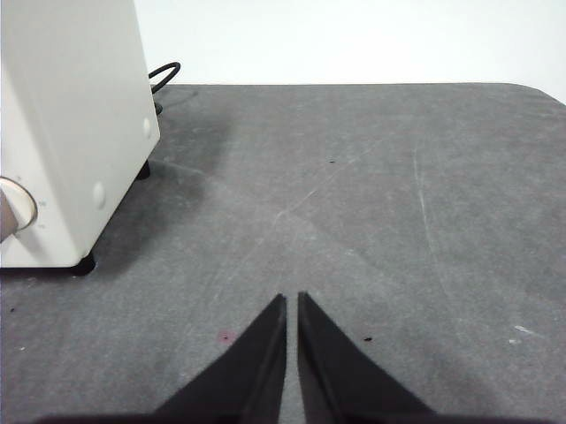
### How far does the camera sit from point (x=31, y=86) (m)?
0.210 m

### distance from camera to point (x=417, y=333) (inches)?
10.1 in

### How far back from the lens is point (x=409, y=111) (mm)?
586 mm

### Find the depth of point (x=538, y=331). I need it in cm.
25.9 cm

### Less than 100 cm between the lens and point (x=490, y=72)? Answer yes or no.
yes

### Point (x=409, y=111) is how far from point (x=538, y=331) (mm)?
397 mm

